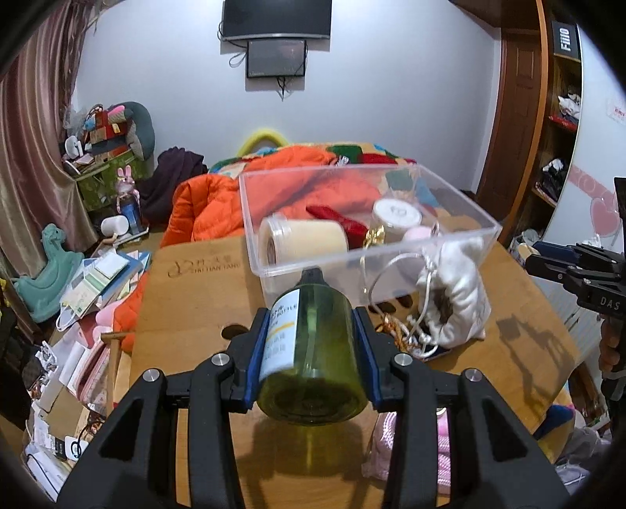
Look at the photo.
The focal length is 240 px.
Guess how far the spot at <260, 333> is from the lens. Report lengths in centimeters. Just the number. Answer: 9.5
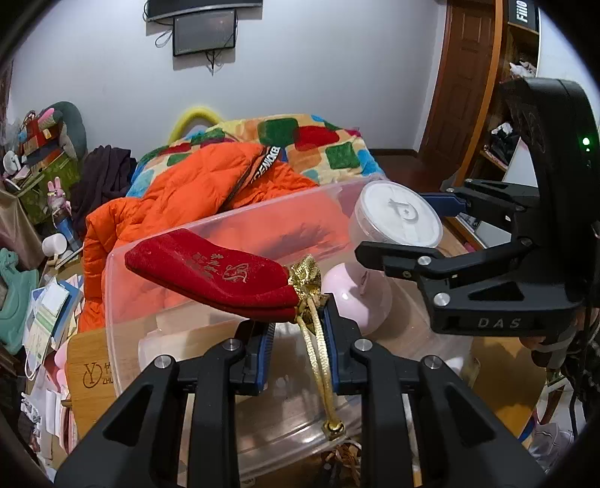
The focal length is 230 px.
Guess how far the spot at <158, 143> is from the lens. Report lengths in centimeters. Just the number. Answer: 129.8
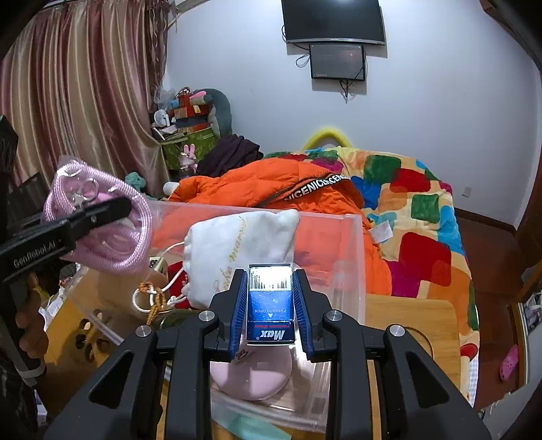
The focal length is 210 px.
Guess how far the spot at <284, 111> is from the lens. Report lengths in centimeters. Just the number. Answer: 151.2
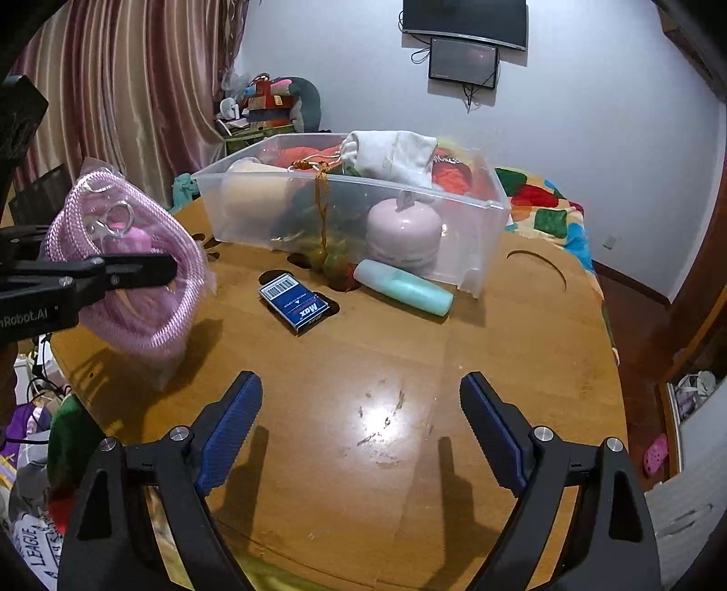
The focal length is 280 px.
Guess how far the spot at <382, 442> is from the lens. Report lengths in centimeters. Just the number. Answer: 12.4
